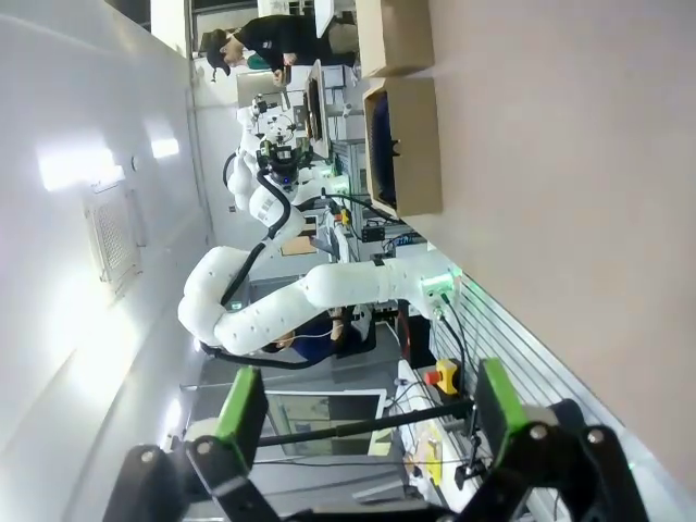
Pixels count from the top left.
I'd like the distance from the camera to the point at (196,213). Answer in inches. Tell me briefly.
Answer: The estimated depth of the point at (196,213) from the camera is 213 inches.
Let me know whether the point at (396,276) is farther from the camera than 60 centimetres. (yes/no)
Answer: Yes.
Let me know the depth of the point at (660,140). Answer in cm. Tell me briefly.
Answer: The camera is separated from the point at (660,140) by 21 centimetres.
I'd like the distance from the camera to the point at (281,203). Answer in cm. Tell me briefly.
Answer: The z-distance from the camera to the point at (281,203) is 110 centimetres.
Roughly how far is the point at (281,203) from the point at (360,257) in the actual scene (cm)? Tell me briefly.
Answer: Measured in 3D, the distance from the point at (281,203) to the point at (360,257) is 178 centimetres.
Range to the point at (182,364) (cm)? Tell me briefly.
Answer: The camera sees the point at (182,364) at a depth of 397 centimetres.
